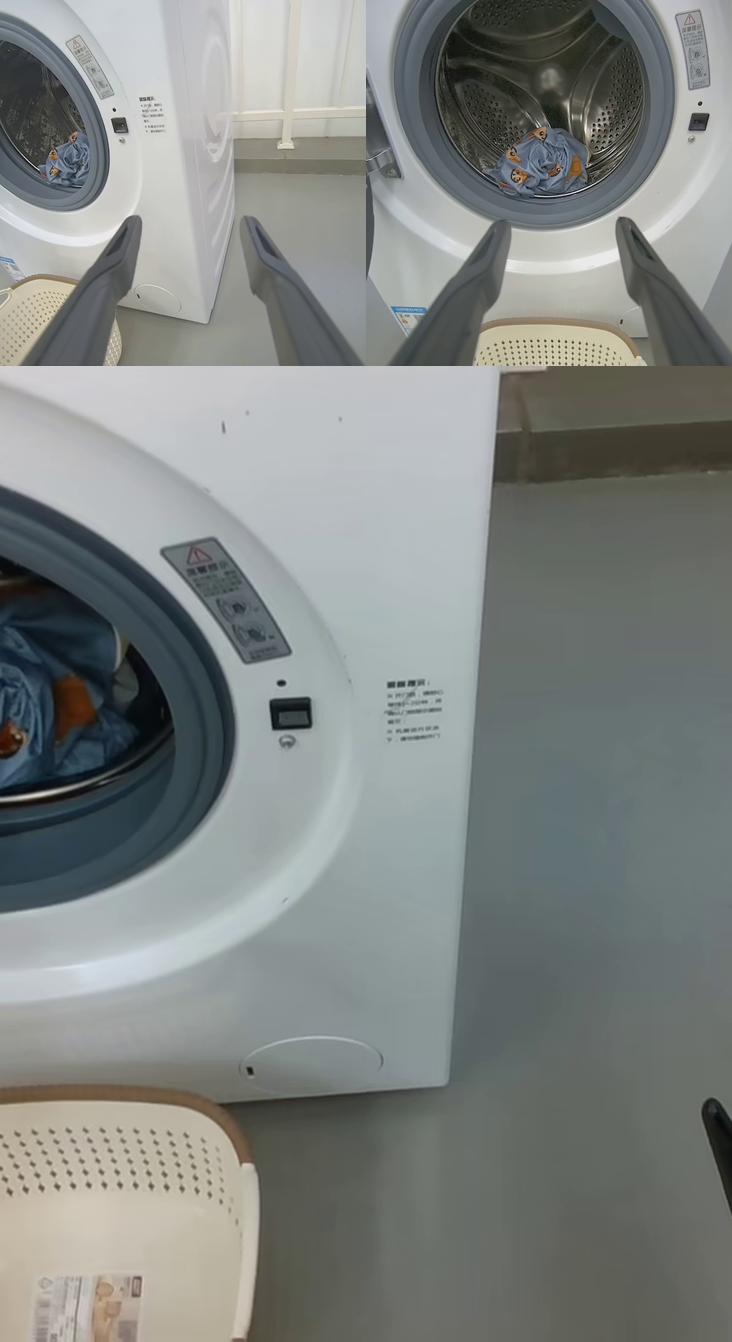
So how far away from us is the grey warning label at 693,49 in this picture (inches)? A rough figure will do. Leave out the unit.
11
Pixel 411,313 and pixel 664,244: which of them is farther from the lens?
pixel 411,313
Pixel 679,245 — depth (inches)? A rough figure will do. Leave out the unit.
15
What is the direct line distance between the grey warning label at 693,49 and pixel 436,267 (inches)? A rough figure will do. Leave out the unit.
18
